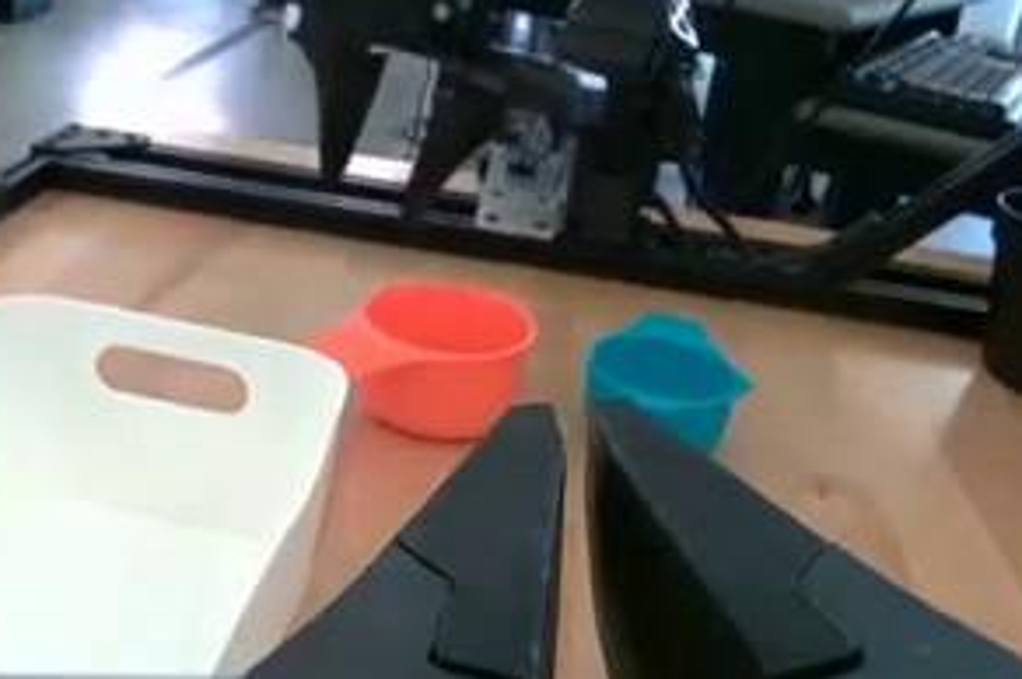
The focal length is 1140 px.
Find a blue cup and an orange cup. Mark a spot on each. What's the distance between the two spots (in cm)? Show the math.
Blue cup: at (659, 369), depth ≈ 53.3 cm
Orange cup: at (467, 372), depth ≈ 49.3 cm
Difference across the image ≈ 9.1 cm
Depth difference = 53.3 − 49.3 = 4.0 cm
Total distance = √(difference across the image² + depth difference²) = √(9.1² + 4.0²) = 9.9 cm
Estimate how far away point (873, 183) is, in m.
0.947
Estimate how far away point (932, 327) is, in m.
0.702
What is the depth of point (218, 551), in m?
0.407
